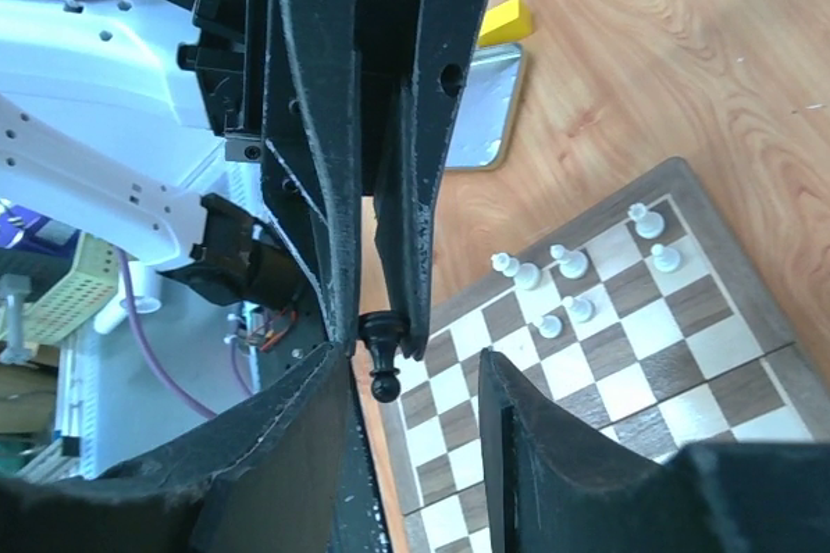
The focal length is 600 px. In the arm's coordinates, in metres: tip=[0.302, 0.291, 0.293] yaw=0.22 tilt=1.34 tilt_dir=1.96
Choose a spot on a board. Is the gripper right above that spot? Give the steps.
Board: pixel (680, 371)
Where the gripper would land: (695, 464)
Error right in the picture ≈ 0.006 m (measured parallel to the ground, though from here the point appears left of the landing spot)
Error up in the picture ≈ 0.050 m
Picture right, in the arm's axes = (cos(yaw), sin(yaw)) = (cos(0.22), sin(0.22)) = (0.976, 0.218)
Picture up, in the arm's axes = (-sin(yaw), cos(yaw)) = (-0.218, 0.976)
Move = error right × picture right + error up × picture up = 0.006 × (0.976, 0.218) + 0.050 × (-0.218, 0.976) = (-0.005, 0.050) m
Goal = tip + move = (0.302, 0.291) + (-0.005, 0.050) = (0.297, 0.341) m
Distance to move = √((-0.005)² + 0.050²) = 0.050 m
Lined up (within 0.02 m)? 0.050 ≥ 0.02, so no
